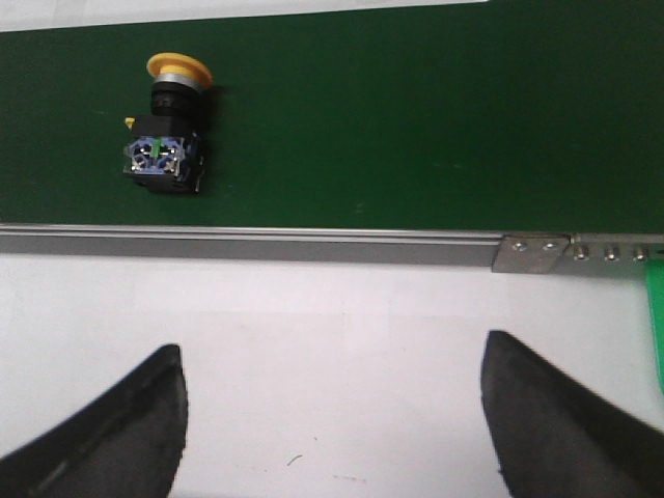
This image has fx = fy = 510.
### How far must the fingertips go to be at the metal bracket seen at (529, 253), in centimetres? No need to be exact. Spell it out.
Twenty centimetres

